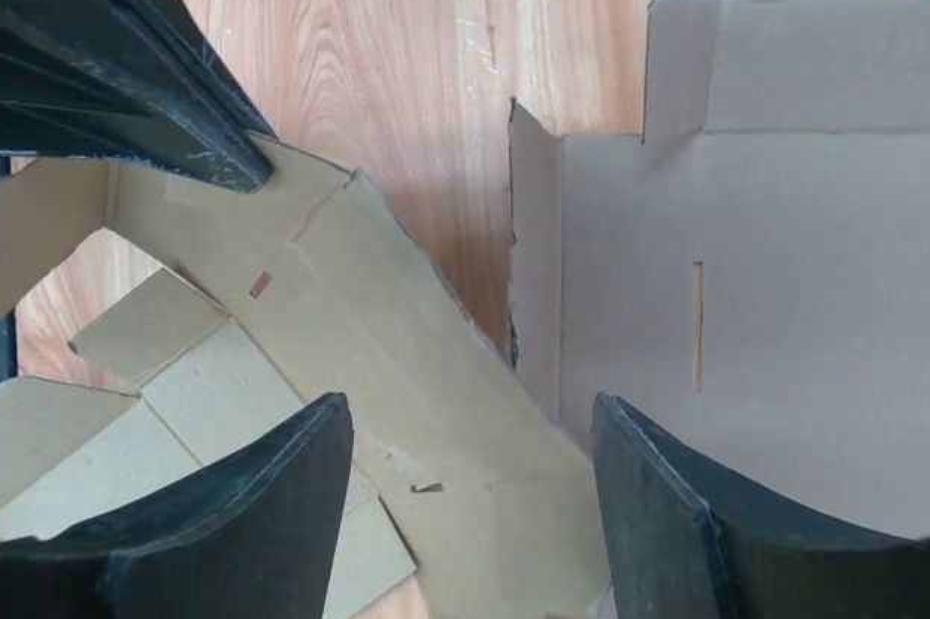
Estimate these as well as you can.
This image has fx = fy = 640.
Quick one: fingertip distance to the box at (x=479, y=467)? 7.2 centimeters
